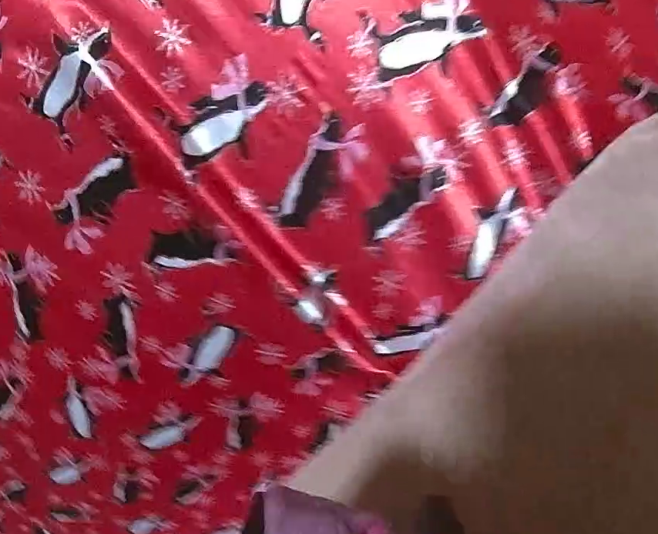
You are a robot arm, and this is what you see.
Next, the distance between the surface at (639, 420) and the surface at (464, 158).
6.0 inches.
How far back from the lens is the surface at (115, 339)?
10.2 inches.
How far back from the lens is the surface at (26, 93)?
7.3 inches.
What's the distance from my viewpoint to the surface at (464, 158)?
8.8 inches.
